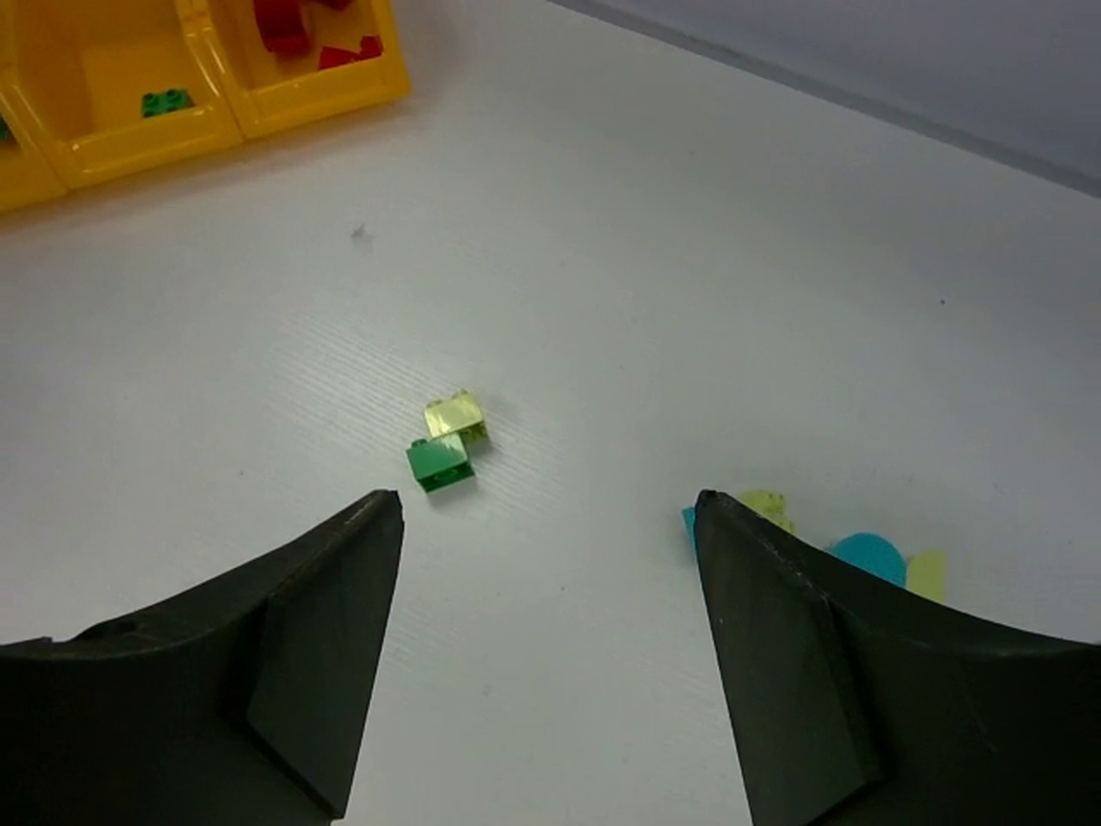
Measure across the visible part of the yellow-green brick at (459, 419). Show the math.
Actual span ≈ 3.2 cm
Edges: (428, 430), (482, 412)
Span in pixels = √((482 - 428)² + (430 - 412)²) = 57 px
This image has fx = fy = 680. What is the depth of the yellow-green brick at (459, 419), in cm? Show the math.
Distance = focal length · actual span / span in pixels = 680 · 3.2 / 57 = 38.2 cm
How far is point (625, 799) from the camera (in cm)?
34.4
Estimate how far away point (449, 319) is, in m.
0.442
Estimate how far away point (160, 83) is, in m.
0.509
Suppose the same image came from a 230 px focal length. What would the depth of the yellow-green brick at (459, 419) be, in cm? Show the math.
Distance = focal length · actual span / span in pixels = 230 · 3.2 / 57 = 12.9 cm
